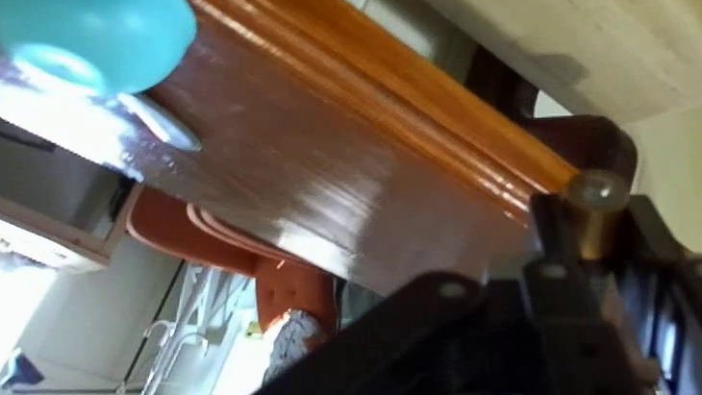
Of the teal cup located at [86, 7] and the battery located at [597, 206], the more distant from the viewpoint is the teal cup.
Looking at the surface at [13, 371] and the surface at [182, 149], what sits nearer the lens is the surface at [182, 149].
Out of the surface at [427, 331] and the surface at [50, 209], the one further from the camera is the surface at [50, 209].
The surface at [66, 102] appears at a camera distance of 402 mm.
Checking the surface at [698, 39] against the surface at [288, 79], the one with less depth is the surface at [288, 79].
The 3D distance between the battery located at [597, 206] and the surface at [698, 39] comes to 314 mm.
